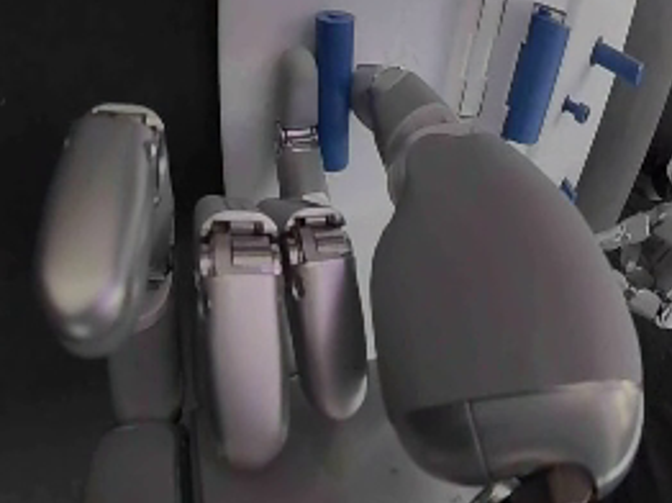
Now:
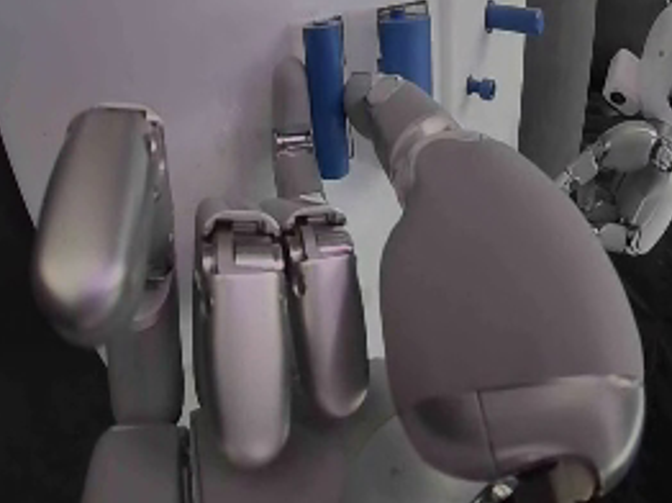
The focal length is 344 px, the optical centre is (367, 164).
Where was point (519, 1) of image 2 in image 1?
[621, 49]
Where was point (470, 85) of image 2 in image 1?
[566, 104]
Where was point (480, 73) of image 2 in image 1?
[578, 97]
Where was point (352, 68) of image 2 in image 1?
[502, 41]
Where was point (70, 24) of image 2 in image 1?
out of view
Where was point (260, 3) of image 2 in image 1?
out of view
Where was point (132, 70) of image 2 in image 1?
out of view
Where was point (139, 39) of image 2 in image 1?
out of view
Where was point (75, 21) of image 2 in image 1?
out of view
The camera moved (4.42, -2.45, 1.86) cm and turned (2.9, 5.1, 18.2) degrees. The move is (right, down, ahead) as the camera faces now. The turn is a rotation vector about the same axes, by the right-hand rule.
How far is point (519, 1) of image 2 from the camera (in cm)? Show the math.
Same point in image 1: (621, 49)
Lens distortion: too large to triangulate
Estimated depth ≈ 29.3 cm
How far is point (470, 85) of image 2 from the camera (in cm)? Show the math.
Same point in image 1: (566, 104)
Lens distortion: too large to triangulate
Estimated depth ≈ 24.2 cm
